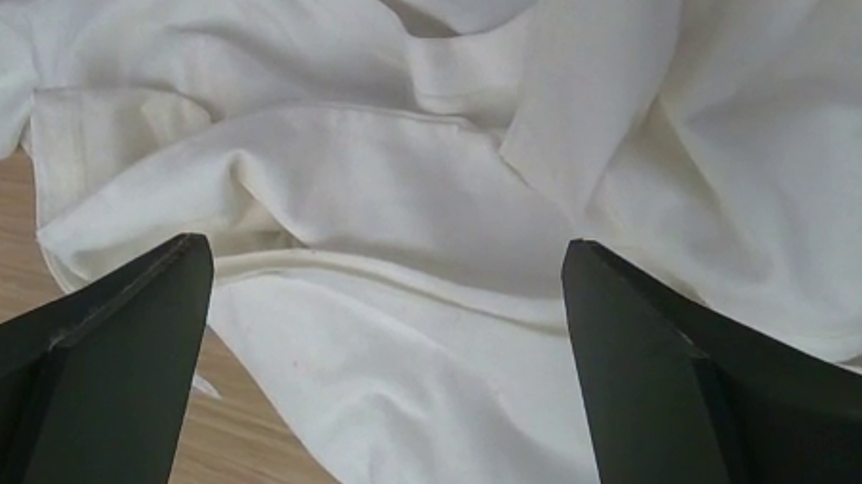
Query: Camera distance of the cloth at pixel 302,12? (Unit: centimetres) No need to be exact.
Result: around 32 cm
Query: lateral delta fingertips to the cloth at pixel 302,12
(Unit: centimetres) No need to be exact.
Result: 4 cm to the left
